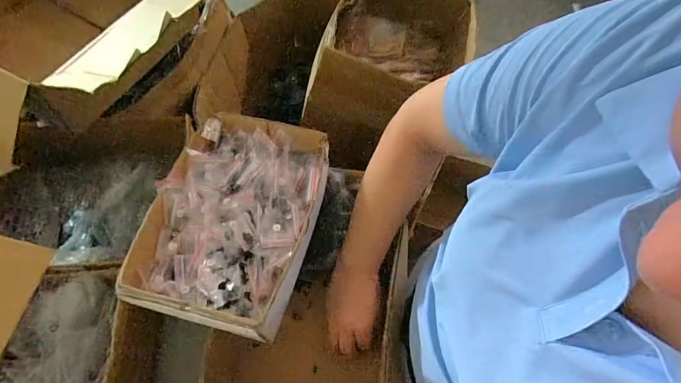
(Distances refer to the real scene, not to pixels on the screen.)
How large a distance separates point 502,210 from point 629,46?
12.8 centimetres

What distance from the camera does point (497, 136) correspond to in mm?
328

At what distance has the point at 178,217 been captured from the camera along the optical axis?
1.563 ft

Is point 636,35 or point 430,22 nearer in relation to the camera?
point 636,35

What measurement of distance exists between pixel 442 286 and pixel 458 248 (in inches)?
1.76

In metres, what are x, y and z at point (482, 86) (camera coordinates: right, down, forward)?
(0.124, -0.092, 0.335)

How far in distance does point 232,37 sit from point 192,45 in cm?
10.5

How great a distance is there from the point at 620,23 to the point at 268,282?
15.02 inches

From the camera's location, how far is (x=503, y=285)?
0.29m

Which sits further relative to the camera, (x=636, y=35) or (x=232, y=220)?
(x=232, y=220)

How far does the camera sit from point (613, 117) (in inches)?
9.08

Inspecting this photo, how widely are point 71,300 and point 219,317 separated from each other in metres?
0.21

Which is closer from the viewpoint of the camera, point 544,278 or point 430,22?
point 544,278

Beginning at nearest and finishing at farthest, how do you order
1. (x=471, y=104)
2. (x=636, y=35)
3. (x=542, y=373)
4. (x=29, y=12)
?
1. (x=636, y=35)
2. (x=542, y=373)
3. (x=471, y=104)
4. (x=29, y=12)

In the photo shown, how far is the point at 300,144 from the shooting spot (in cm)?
50.6

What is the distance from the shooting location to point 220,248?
1.506 feet

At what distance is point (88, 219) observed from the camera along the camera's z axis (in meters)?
0.54

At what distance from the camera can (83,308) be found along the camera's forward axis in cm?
46.6

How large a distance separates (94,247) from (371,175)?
1.330ft

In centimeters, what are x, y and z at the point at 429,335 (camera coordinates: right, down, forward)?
(9.6, 15.6, 41.4)

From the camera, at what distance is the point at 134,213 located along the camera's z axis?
574 millimetres

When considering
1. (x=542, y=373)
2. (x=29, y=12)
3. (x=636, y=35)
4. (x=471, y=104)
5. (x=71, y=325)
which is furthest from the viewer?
(x=29, y=12)

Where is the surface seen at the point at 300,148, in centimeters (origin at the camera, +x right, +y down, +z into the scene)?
(-5.3, -5.7, 50.6)
